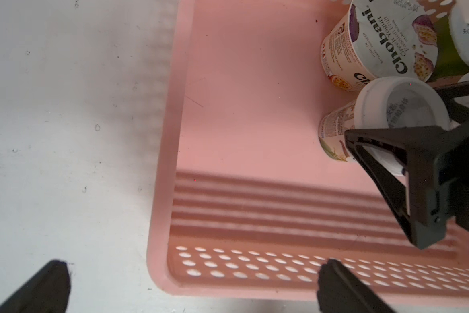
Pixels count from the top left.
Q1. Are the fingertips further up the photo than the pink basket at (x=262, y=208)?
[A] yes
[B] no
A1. [B]

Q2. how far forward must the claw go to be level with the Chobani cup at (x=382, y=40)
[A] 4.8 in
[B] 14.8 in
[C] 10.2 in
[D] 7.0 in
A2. [D]

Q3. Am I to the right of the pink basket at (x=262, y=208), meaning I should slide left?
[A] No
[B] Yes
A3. [A]

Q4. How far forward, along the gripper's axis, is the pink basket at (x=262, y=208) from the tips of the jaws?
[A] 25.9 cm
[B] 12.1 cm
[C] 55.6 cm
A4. [B]

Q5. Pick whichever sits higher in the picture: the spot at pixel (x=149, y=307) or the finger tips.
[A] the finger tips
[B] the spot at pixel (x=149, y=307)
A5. [A]

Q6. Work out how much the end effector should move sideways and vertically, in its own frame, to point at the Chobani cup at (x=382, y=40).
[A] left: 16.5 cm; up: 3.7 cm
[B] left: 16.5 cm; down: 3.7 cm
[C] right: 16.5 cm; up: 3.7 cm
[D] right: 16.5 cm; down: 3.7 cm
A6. [C]

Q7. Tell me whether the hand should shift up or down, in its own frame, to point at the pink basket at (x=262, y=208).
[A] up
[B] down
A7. [B]

